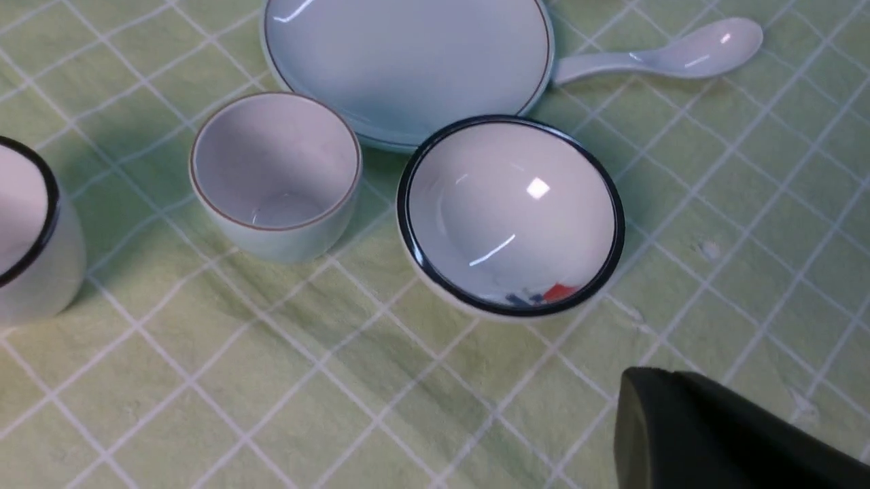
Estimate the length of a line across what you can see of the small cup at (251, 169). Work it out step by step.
Physical size ≈ 7.2 cm
Edge pixels: (191, 155), (356, 195)
Size in the image = sqrt((356 - 191)^2 + (195 - 155)^2) = 170 px
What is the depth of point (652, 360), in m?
0.331
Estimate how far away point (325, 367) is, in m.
0.305
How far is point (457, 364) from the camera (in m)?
0.315
